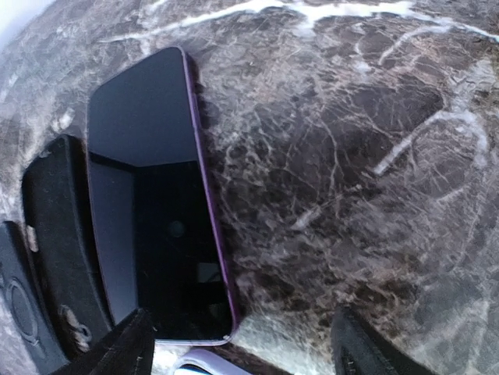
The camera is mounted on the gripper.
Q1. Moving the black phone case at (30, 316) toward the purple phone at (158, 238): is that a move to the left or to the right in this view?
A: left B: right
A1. B

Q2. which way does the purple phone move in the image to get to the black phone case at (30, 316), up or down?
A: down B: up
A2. A

